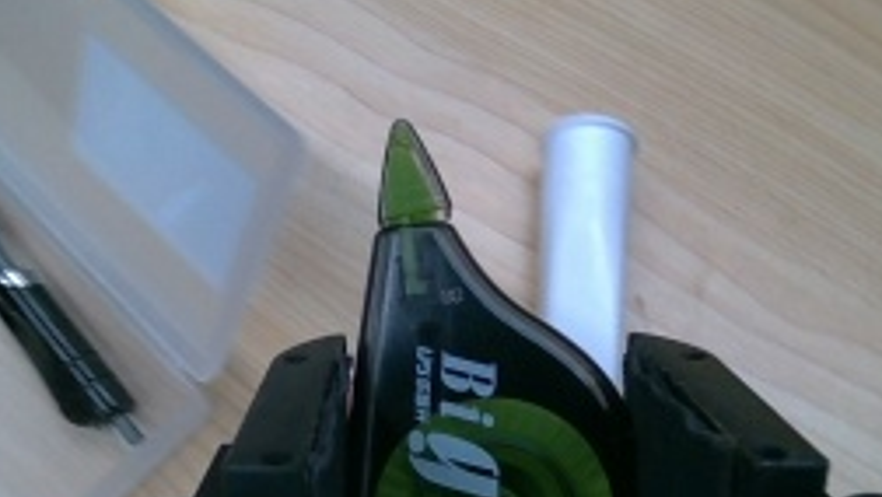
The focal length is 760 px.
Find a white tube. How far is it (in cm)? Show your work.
Location: (589, 138)
Edges: (539, 245), (623, 250)
Size in pixels = √((623 − 539)² + (250 − 245)²) = 84 px
Actual size ≈ 2.1 cm
Distance = focal length × actual size / size in pixels = 760 × 2.1 / 84 = 19.0 cm
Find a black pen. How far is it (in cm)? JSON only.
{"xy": [96, 400], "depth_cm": 19.3}
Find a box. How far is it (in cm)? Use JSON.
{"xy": [127, 159], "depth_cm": 22.1}
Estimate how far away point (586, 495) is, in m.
0.088
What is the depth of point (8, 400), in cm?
19.9
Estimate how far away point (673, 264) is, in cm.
21.2
